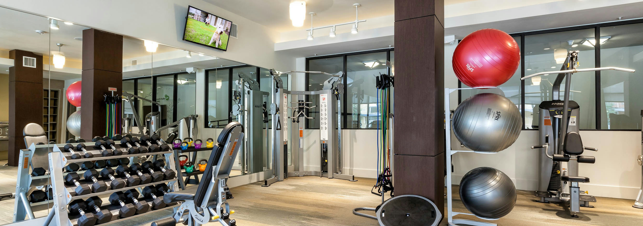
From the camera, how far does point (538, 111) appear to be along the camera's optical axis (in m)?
5.42

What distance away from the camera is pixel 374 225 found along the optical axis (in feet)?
11.6

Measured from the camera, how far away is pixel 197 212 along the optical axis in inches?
117

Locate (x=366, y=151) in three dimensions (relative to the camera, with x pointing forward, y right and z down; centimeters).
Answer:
(661, 88, 75)

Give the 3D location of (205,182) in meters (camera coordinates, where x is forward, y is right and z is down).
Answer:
(2.88, -0.99, 0.59)

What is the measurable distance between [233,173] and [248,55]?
2061 millimetres

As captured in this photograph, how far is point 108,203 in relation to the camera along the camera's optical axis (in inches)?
135

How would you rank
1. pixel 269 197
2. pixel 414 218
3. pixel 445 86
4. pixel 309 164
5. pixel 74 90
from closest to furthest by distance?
pixel 414 218, pixel 74 90, pixel 269 197, pixel 445 86, pixel 309 164

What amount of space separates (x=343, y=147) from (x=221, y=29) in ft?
10.7

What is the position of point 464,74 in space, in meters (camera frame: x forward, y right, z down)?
(3.01, 1.26, -0.34)

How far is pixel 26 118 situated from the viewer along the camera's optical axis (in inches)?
124

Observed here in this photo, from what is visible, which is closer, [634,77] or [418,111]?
[418,111]

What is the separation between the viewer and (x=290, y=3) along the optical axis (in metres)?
4.81

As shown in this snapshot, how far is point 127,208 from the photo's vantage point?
3173 mm

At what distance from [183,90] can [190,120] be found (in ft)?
1.45

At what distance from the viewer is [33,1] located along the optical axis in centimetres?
314

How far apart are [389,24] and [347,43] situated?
0.78m

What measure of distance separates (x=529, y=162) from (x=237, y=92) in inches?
191

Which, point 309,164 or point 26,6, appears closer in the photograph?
point 26,6

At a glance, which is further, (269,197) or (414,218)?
(269,197)

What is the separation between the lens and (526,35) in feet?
18.1

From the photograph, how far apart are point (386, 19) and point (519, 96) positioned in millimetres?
2511

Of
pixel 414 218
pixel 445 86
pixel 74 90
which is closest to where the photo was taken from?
pixel 414 218
